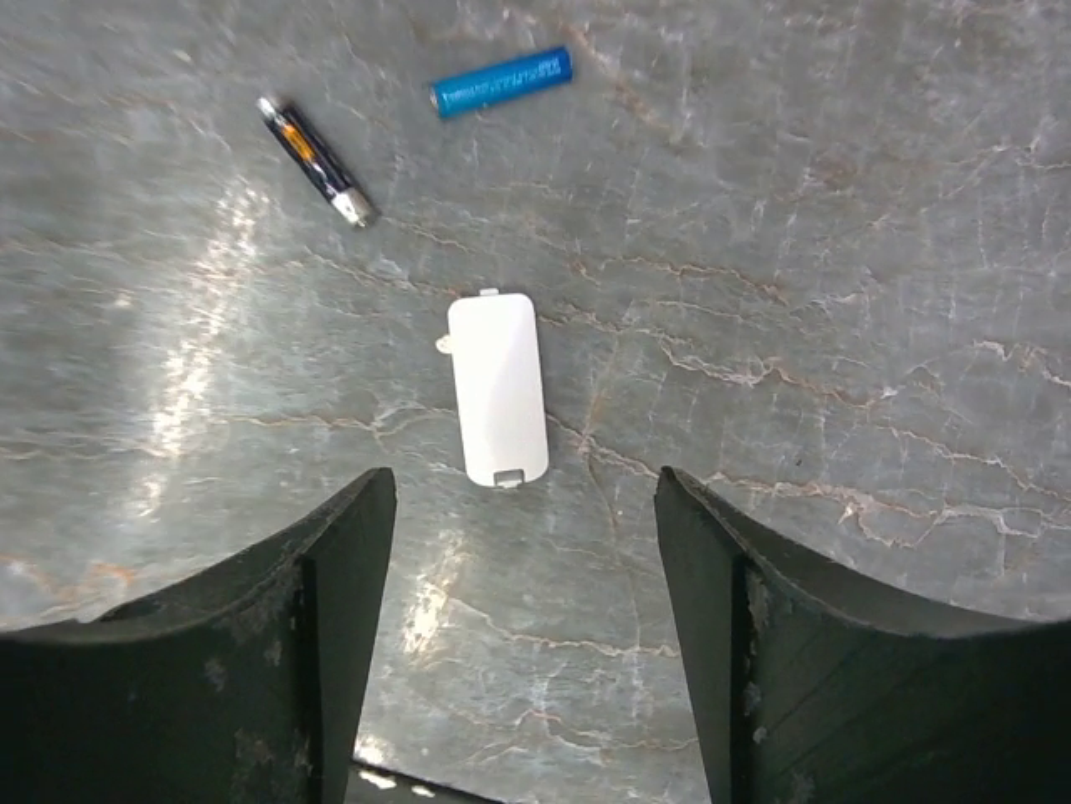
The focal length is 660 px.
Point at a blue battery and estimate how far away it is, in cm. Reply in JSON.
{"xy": [501, 81], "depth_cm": 19.0}
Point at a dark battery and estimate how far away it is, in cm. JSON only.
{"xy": [315, 161], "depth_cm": 18.8}
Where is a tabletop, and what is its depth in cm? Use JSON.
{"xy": [871, 235], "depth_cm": 22.2}
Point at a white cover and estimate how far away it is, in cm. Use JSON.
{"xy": [497, 389], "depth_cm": 21.2}
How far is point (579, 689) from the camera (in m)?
0.24
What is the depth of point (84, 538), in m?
0.21
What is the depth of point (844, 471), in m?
0.24
